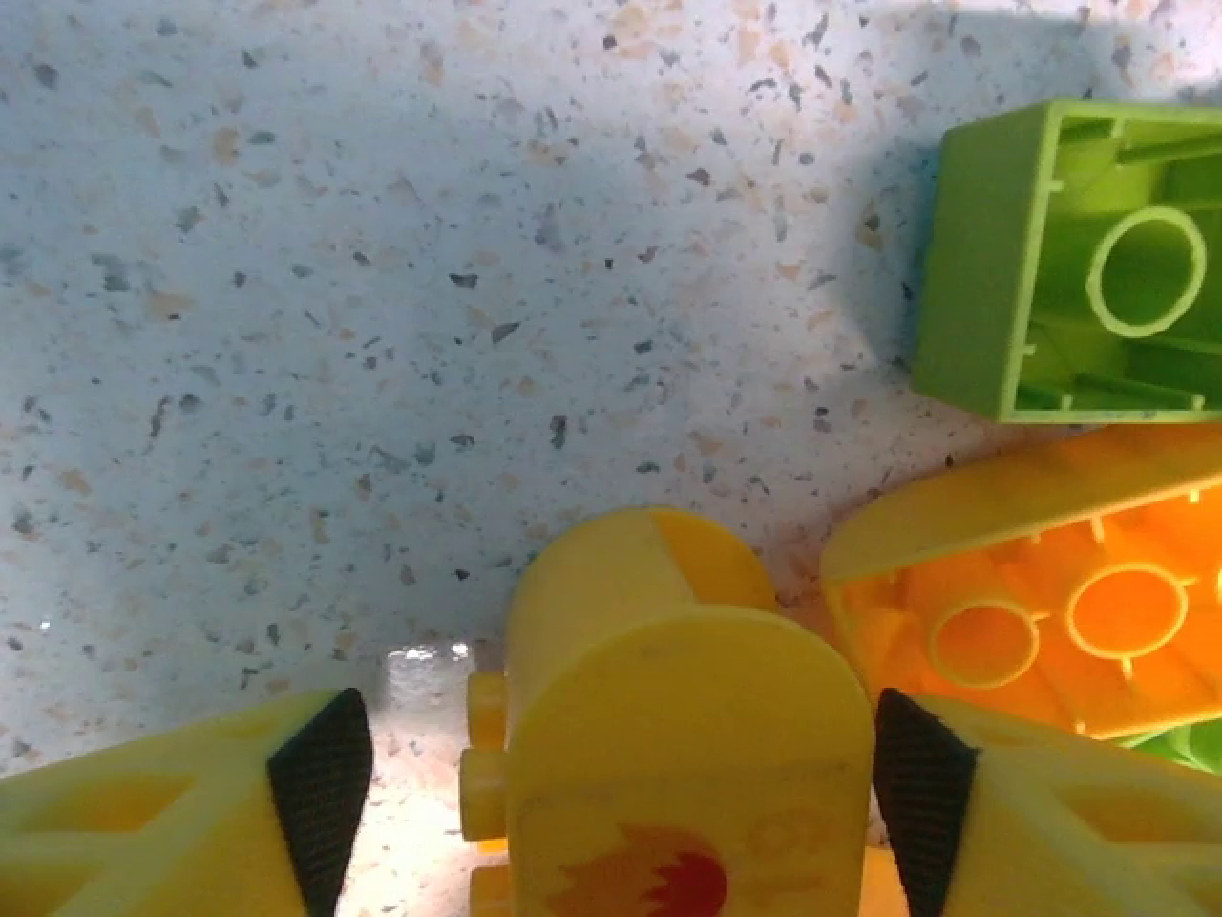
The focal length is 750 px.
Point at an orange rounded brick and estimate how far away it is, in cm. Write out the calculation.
Location: (661, 726)
Edges: (508, 712), (869, 712)
Span in the image = 869 - 508 = 361 px
Actual span ≈ 3.6 cm
Depth = focal length × actual span / span in the image = 750 × 3.6 / 361 = 7.5 cm
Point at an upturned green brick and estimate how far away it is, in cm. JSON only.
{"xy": [1068, 268], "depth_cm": 7.9}
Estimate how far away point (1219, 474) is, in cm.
7.7
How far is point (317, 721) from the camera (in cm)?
8.0
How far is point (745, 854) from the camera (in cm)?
7.7
